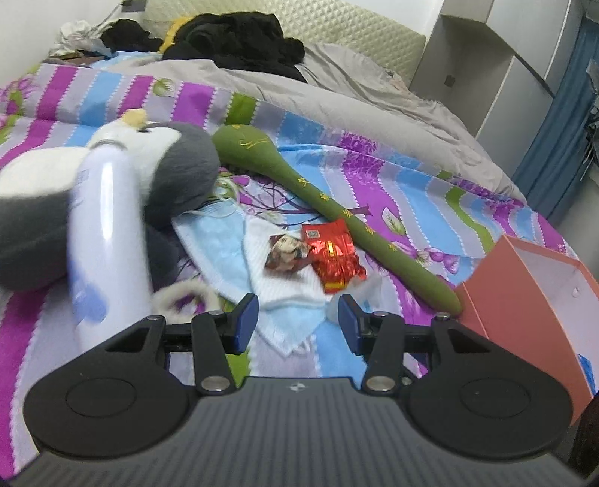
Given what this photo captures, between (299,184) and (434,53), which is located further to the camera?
(434,53)

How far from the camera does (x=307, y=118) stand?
0.51m

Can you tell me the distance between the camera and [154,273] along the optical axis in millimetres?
227

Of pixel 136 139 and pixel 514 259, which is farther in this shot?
pixel 514 259

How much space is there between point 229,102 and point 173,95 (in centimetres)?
10.8

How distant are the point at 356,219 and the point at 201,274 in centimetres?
21.1

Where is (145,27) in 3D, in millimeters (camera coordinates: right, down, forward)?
(-960, -1305, 1184)

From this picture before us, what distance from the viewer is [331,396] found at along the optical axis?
54mm

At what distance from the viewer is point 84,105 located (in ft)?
1.26

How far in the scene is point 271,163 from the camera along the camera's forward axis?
41.0 cm

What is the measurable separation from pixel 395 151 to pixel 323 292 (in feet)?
1.30

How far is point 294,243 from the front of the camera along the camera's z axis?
0.944ft

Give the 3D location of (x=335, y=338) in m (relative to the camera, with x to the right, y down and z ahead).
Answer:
(0.035, 0.098, 0.256)

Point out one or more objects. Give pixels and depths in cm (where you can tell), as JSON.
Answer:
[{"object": "red foil packet", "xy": [333, 259], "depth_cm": 31.8}, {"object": "white fuzzy ring", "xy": [182, 293]}, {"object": "long green plush stick", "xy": [318, 195], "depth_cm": 38.6}, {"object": "grey-and-white plush penguin", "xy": [168, 161], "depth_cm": 23.8}, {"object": "white bottle", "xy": [105, 232], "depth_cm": 15.5}, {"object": "folded white-and-blue cloth", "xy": [284, 296], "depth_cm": 26.3}]

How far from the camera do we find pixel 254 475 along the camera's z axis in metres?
0.03

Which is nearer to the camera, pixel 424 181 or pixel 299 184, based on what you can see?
pixel 299 184

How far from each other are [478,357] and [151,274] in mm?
243

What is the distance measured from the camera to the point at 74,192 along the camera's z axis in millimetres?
159
